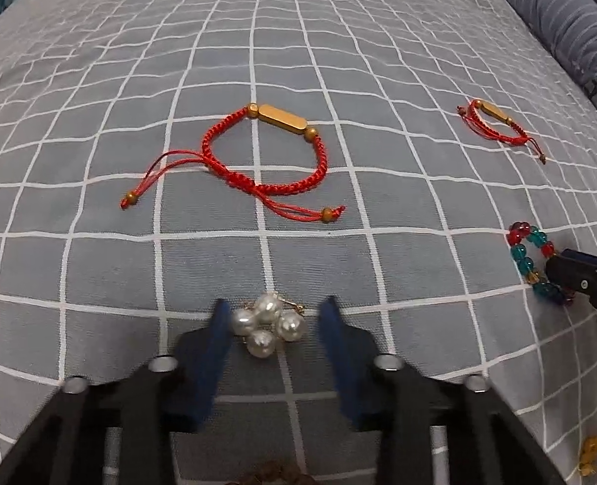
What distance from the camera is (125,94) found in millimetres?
170

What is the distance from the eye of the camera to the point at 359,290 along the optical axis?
12.9 centimetres

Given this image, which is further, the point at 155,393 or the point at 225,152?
the point at 225,152

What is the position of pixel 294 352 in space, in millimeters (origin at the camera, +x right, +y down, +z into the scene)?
(-1, 44, 115)

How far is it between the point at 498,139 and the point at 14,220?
0.346 m

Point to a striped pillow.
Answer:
[592,46]

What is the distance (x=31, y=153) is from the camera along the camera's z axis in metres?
0.137

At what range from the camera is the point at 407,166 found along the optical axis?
0.547 feet

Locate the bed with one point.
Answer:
(80, 307)

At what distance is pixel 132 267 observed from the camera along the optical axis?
11.9cm

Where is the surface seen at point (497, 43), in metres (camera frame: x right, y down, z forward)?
(0.391, -0.372, 0.387)

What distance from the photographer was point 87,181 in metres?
0.134

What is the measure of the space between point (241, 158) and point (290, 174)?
2.7cm

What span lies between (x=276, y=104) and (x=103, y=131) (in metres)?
0.112

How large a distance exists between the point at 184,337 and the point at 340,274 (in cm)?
7.1

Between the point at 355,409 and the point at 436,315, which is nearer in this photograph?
the point at 355,409

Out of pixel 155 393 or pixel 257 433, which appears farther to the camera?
pixel 257 433

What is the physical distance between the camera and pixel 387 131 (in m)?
0.179

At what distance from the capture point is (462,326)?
12.8 cm
